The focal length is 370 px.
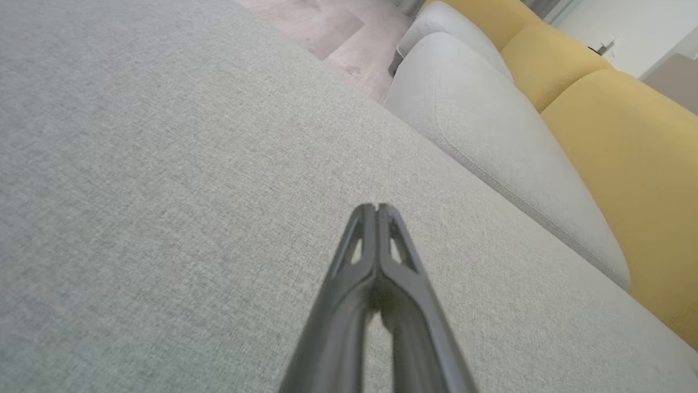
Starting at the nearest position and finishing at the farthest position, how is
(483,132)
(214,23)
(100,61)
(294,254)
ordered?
1. (294,254)
2. (100,61)
3. (214,23)
4. (483,132)

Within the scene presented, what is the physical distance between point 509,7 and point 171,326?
300.0 cm

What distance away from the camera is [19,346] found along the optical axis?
4.86 inches

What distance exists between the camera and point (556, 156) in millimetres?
904

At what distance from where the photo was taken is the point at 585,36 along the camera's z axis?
2.305m

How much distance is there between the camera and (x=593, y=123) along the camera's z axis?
1.221 metres

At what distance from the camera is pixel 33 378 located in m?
0.121

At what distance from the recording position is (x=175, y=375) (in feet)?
0.461

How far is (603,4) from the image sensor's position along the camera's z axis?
7.715ft

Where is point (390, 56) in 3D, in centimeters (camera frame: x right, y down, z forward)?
(23.5, -79.2, 207.2)

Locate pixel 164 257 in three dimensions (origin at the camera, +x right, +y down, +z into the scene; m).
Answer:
(-0.079, 0.026, 0.164)

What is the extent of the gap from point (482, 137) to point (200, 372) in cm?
63.3

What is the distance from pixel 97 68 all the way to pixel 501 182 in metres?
0.582

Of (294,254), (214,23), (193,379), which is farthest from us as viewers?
(214,23)

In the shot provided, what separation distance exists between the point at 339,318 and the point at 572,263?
451 mm

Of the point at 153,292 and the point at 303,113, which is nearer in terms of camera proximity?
the point at 153,292

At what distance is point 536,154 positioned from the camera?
76.9 cm

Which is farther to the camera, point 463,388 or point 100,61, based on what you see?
point 100,61

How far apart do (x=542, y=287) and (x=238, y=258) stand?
275 mm

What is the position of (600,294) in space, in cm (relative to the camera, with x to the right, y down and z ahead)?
(28.6, 11.2, 40.1)

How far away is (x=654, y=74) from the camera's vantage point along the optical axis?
1551 millimetres

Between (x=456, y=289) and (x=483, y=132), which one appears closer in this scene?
(x=456, y=289)

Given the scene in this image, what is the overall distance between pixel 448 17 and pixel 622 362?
1928 mm
